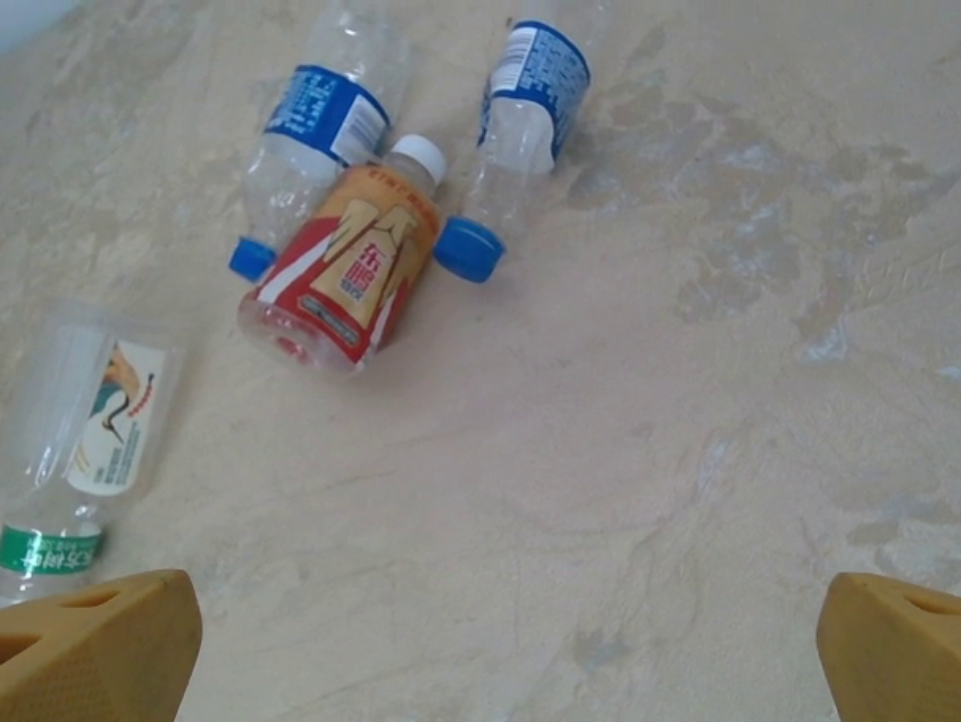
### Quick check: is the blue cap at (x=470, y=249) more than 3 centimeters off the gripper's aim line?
No.

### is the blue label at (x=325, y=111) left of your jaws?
Yes.

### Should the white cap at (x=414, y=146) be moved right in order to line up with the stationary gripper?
Yes.

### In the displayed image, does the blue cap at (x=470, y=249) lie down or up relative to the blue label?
Down.

